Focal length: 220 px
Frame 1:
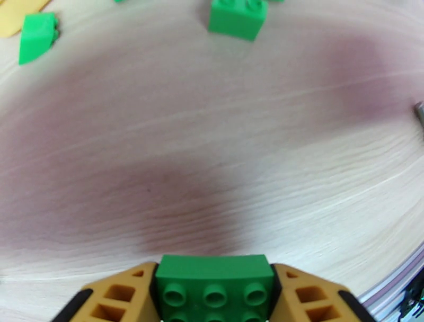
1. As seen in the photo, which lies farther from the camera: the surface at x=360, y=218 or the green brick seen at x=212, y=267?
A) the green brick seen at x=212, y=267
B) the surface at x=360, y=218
B
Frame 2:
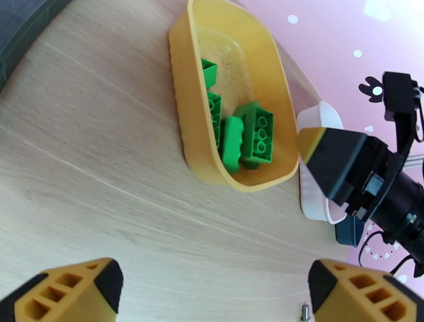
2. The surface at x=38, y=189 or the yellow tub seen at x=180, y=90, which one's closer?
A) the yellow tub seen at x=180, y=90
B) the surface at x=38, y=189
B
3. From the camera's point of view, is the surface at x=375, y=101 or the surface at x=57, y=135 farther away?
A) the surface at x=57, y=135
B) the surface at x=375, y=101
B
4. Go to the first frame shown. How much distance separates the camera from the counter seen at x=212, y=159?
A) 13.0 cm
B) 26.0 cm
A
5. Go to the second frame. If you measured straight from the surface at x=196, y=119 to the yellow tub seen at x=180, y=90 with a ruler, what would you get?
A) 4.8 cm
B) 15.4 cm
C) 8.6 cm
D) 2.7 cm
A
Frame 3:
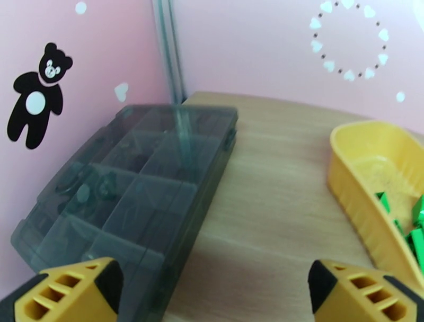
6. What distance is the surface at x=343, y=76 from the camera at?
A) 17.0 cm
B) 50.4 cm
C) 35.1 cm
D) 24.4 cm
C
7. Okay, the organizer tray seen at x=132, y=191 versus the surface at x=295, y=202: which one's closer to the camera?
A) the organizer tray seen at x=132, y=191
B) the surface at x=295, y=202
A
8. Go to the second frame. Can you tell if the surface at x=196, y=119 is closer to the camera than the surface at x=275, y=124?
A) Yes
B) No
A
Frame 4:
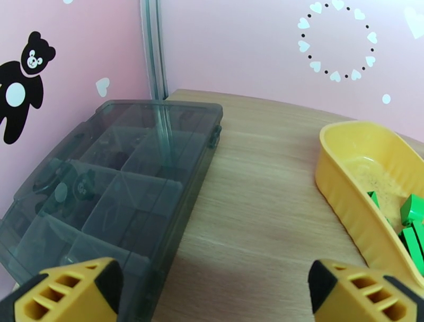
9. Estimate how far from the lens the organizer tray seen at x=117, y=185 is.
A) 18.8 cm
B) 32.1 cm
A
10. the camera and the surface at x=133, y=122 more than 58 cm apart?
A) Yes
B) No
B
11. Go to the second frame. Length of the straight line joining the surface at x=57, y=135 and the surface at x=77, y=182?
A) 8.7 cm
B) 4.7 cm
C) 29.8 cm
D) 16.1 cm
B
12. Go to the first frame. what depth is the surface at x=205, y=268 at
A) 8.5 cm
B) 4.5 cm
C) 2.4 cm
A
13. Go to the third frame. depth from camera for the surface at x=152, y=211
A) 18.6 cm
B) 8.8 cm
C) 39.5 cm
A
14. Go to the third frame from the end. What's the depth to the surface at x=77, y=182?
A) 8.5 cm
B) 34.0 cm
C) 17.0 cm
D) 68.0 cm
C
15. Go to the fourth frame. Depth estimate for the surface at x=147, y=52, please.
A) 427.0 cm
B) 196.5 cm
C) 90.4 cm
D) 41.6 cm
D
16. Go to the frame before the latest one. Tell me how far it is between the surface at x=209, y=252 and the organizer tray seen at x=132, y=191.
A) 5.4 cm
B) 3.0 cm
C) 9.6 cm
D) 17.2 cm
C
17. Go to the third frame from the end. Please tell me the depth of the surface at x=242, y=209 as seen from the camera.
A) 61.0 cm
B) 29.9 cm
B
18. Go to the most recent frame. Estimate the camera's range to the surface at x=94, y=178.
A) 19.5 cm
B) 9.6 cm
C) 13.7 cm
A
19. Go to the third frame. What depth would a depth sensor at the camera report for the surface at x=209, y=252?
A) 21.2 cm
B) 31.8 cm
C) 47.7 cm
A
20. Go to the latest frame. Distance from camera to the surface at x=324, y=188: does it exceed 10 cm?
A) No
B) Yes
B
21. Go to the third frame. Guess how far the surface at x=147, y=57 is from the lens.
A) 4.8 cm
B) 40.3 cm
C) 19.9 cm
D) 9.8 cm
B
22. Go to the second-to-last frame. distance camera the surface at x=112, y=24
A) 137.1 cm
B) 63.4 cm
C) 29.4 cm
C
